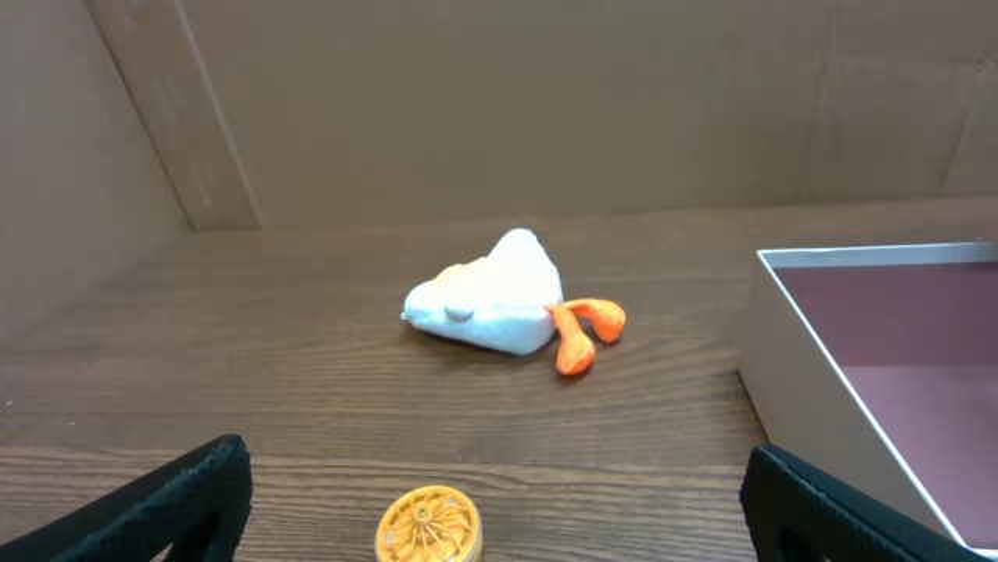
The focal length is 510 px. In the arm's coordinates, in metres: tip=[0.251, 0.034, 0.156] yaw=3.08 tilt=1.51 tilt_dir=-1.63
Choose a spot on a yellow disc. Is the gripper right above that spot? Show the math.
Yellow disc: pixel (431, 523)
Spot straight below the gripper: below the image
Error right in the image ≈ -0.047 m
Error up in the image ≈ 0.089 m
Image right, in the arm's axes = (cos(yaw), sin(yaw)) = (cos(3.08), sin(3.08)) = (-0.998, 0.062)
Image up, in the arm's axes = (-sin(yaw), cos(yaw)) = (-0.062, -0.998)
Move = error right × image right + error up × image up = -0.047 × (-0.998, 0.062) + 0.089 × (-0.062, -0.998) = (0.041, -0.092) m
New position = tip + move = (0.251, 0.034) + (0.041, -0.092) = (0.292, -0.058) m
Distance to move = √(0.041² + (-0.092)²) = 0.101 m
Lined up (within 0.02 m)? 0.101 ≥ 0.02, so no
